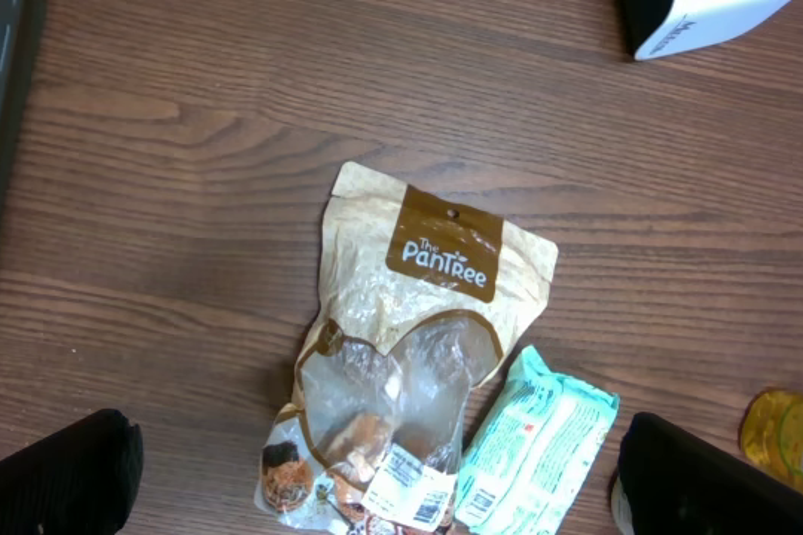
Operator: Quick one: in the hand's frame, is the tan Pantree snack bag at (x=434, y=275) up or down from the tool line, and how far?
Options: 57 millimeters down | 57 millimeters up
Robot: 57 millimeters down
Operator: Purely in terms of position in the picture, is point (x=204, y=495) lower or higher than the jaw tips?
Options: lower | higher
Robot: lower
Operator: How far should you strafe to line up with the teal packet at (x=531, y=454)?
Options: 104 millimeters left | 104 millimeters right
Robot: 104 millimeters right
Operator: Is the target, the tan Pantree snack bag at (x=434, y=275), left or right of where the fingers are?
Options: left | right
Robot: right
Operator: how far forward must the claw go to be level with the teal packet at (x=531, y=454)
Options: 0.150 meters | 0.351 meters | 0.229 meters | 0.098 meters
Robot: 0.150 meters
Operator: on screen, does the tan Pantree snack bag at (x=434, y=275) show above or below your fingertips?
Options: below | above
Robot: above
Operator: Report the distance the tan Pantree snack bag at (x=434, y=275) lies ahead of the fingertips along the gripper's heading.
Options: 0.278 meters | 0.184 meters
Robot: 0.184 meters
